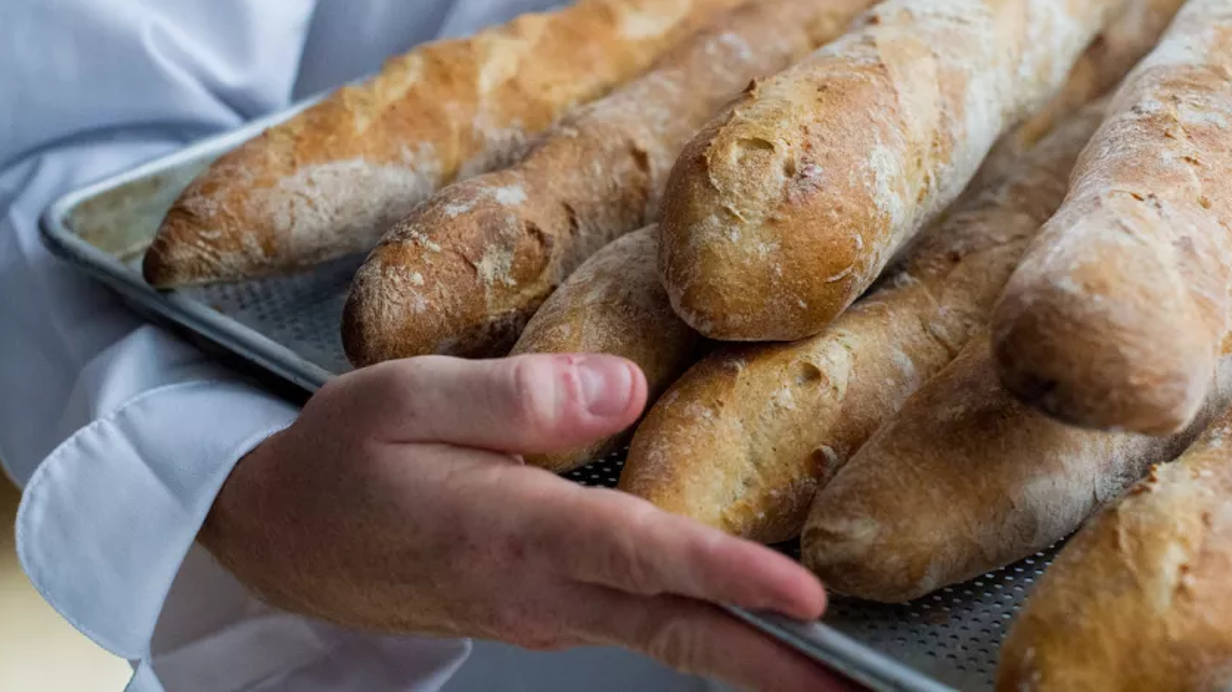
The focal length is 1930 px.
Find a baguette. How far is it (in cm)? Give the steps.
Pixel: (841, 369)
Opposite edges: (660, 506), (1102, 112)
Span in pixels = √((1102 − 660)² + (506 − 112)²) = 592 px
Actual span ≈ 16.0 cm
Depth = focal length × actual span ÷ span in pixels = 1930 × 16.0 ÷ 592 = 52.2 cm
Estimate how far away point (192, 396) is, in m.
0.581
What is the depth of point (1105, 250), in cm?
46.2
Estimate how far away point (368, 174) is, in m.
0.636
